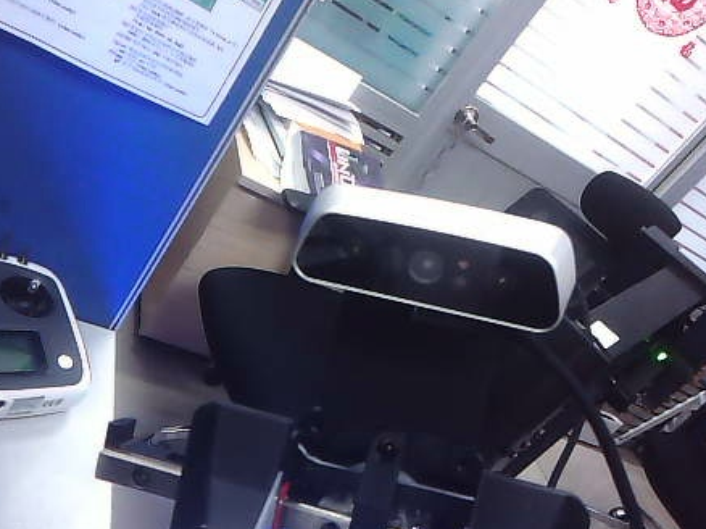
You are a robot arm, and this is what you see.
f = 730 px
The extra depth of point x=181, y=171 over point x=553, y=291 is 18 inches.
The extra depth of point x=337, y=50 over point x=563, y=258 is 66 inches.
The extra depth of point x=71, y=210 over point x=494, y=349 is 17 inches.
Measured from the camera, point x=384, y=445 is 8 inches away.
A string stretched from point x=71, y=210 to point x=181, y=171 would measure 4 inches.
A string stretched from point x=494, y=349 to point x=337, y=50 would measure 69 inches.
